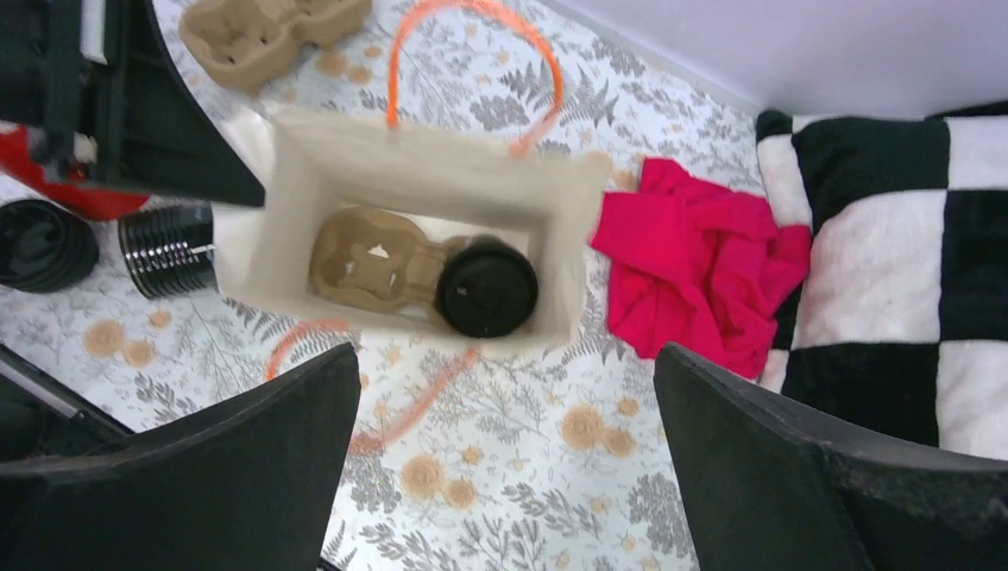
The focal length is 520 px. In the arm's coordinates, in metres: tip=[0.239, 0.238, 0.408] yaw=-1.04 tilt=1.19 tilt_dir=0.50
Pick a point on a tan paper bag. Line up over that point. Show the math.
Tan paper bag: at (334, 161)
Spot straight below the gripper: (481, 429)
Offset right in the picture ≈ -0.113 m
Offset up in the picture ≈ 0.179 m
Picture right, in the arm's axes = (cos(yaw), sin(yaw)) = (cos(-1.04), sin(-1.04)) = (0.506, -0.862)
Picture up, in the arm's axes = (-sin(yaw), cos(yaw)) = (0.862, 0.506)
Move = offset right · picture right + offset up · picture up = -0.113 · (0.506, -0.862) + 0.179 · (0.862, 0.506) = (0.097, 0.188) m
New position = tip + move = (0.239, 0.238) + (0.097, 0.188) = (0.336, 0.426) m
Length of the move = √(0.097² + 0.188²) = 0.212 m
Already lined up (within 0.02 m)? 0.212 ≥ 0.02, so no
